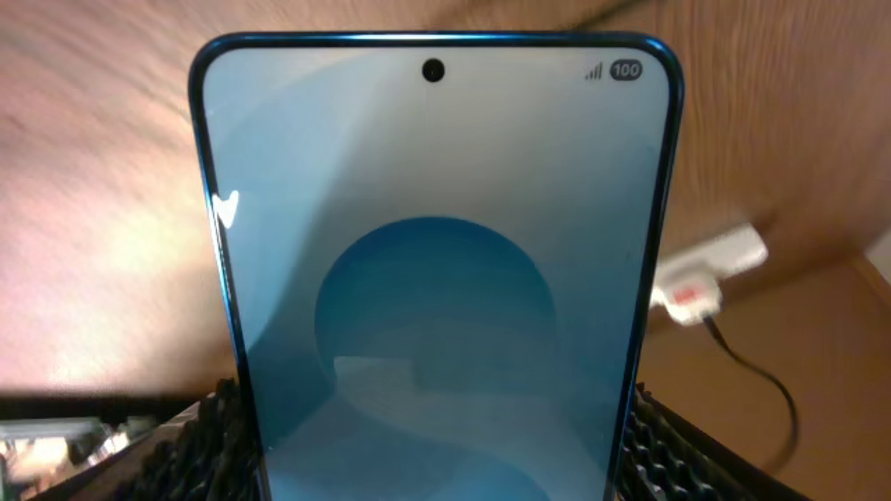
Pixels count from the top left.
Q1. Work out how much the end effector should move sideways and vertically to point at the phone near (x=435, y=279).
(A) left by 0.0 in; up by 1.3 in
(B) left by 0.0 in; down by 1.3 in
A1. (A)

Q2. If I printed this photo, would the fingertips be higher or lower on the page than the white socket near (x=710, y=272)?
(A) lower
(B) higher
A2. (A)

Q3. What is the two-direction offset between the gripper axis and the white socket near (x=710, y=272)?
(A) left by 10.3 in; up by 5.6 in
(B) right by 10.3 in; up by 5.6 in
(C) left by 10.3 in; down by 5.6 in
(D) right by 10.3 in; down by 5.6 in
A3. (D)

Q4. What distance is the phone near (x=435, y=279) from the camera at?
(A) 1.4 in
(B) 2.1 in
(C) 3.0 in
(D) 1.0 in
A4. (C)

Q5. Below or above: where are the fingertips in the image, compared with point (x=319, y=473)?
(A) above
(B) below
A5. (A)

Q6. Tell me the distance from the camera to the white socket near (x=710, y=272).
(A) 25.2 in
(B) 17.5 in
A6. (B)

